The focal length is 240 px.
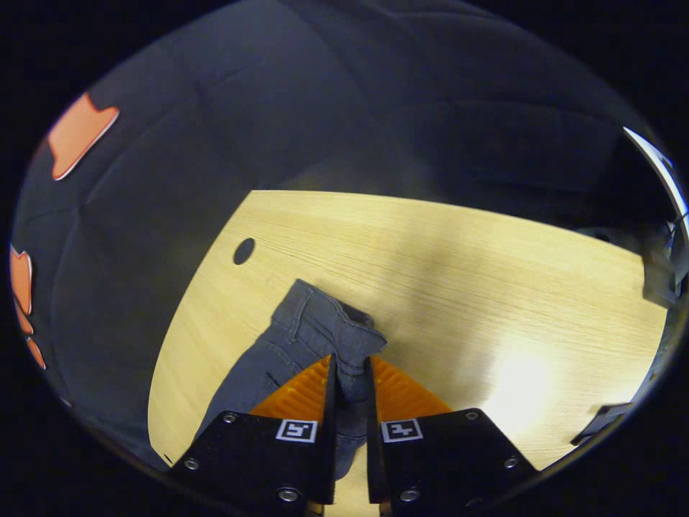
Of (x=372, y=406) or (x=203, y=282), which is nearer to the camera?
(x=372, y=406)

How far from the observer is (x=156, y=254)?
33.3 centimetres

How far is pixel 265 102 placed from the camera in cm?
36.0

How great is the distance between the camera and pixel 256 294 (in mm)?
296

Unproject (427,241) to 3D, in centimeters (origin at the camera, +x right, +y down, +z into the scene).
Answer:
(8.8, -2.1, 23.3)

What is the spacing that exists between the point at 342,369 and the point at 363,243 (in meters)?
0.177

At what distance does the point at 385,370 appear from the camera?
0.117m

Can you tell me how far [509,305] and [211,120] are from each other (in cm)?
55.7

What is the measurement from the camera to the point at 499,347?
0.472 ft

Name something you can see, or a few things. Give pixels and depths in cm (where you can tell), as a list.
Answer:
- wooden table (461, 288): 18.9 cm
- dark fixture (661, 279)
- grey jeans (288, 344): 21.0 cm

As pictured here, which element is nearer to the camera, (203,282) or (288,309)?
(288,309)

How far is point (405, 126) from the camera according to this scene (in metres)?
0.518

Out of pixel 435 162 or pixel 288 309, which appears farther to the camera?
pixel 435 162

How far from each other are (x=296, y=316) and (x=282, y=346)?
1.54 inches

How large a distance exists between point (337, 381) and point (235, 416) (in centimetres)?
6.4

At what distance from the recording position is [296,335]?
0.693ft

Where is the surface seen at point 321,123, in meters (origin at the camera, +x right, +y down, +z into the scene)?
(-0.054, -0.366, 0.458)

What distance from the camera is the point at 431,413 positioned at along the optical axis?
0.235 ft
